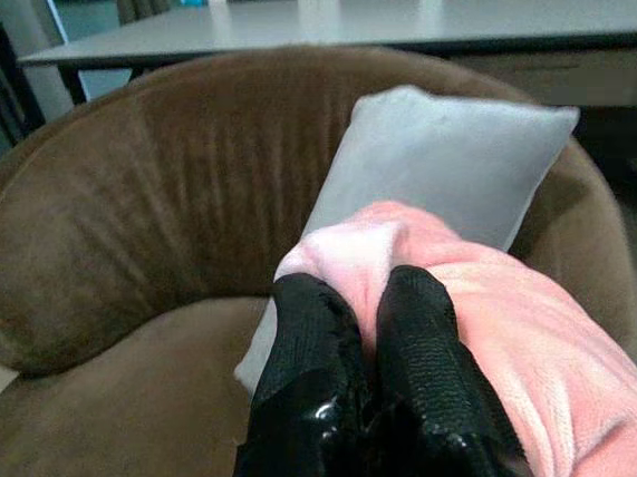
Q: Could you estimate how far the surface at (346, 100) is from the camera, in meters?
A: 0.645
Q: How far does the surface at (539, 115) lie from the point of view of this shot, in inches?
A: 16.4
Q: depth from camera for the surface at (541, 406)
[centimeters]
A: 7.5
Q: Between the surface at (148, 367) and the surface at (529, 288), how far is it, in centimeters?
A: 62.8
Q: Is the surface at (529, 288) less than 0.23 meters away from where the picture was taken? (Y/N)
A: Y
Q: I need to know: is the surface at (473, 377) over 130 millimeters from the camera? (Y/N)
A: N
